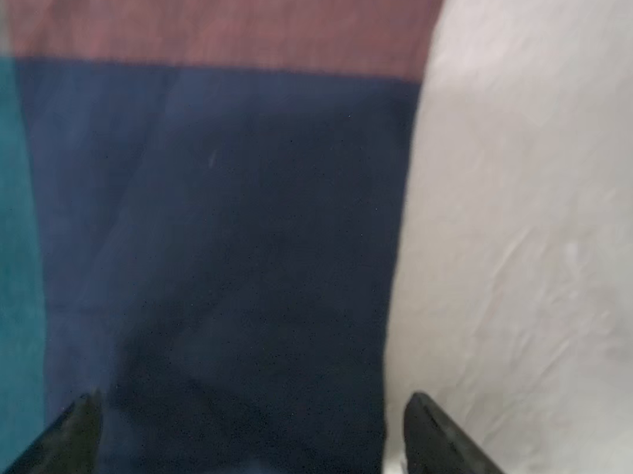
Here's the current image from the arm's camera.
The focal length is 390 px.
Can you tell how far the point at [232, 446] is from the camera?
Approximately 4.4 inches.
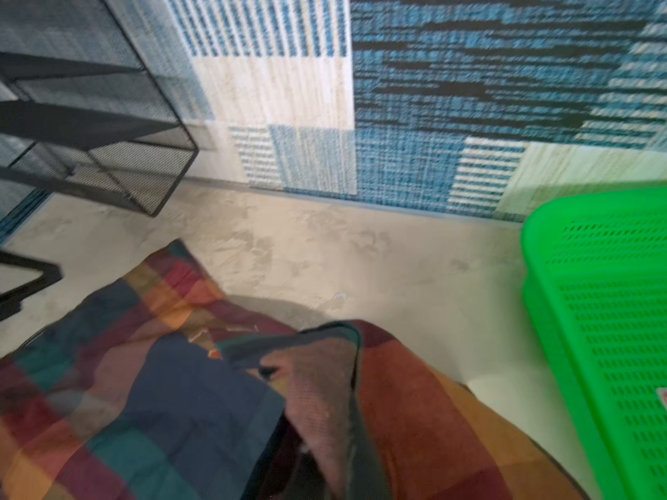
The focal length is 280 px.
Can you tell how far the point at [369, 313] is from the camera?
Approximately 13.7 inches.
